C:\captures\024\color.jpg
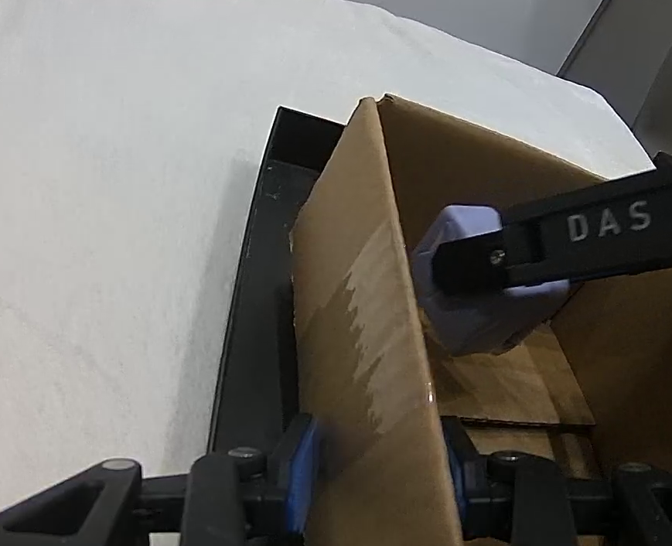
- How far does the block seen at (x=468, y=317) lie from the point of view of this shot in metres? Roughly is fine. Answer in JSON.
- {"value_m": 0.20}
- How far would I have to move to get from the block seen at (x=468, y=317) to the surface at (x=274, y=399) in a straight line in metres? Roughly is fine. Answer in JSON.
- {"value_m": 0.08}
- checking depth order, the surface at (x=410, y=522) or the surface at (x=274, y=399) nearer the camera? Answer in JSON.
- {"value": "surface at (x=410, y=522)"}
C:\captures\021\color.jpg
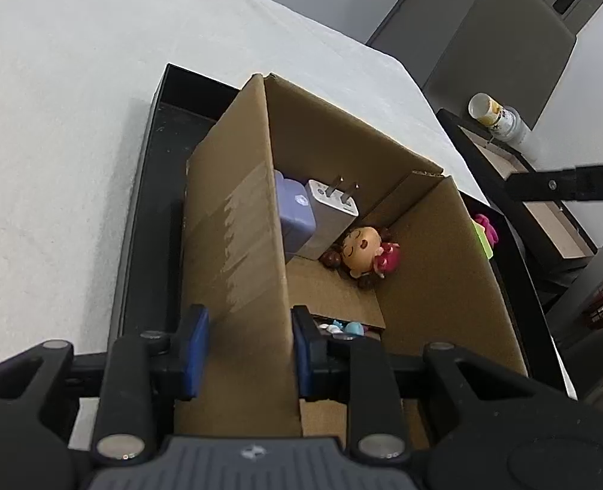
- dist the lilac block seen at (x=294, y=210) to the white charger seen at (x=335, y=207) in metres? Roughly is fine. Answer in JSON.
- {"value_m": 0.03}
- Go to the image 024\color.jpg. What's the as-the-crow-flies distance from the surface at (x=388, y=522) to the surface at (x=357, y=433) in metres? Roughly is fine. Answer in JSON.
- {"value_m": 0.03}
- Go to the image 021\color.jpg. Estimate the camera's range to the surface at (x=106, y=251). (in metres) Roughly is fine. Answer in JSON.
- {"value_m": 0.23}
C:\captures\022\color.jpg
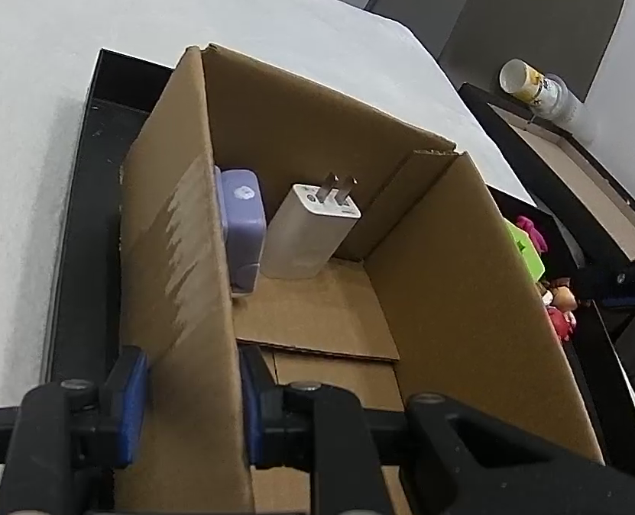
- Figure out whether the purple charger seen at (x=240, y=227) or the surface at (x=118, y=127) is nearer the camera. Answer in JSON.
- {"value": "purple charger seen at (x=240, y=227)"}
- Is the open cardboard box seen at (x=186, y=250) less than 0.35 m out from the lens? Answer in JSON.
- {"value": true}
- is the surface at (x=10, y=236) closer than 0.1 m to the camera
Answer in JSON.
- {"value": false}
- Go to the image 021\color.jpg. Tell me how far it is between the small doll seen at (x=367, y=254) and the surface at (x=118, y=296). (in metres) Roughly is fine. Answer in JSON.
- {"value_m": 0.17}
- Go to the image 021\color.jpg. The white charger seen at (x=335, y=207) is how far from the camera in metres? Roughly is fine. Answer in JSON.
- {"value_m": 0.27}
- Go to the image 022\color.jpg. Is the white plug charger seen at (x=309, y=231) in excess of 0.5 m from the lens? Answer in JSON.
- {"value": false}
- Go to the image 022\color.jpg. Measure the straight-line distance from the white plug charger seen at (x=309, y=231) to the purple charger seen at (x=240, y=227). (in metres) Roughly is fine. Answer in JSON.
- {"value_m": 0.05}
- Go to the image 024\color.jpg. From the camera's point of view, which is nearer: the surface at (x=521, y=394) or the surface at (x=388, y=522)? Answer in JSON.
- {"value": "surface at (x=388, y=522)"}
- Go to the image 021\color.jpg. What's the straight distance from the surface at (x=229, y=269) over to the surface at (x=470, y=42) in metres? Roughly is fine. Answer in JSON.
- {"value_m": 0.90}
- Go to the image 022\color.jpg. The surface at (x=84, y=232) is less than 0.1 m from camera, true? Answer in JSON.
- {"value": false}
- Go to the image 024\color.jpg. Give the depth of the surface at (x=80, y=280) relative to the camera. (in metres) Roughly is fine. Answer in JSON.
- {"value_m": 0.23}
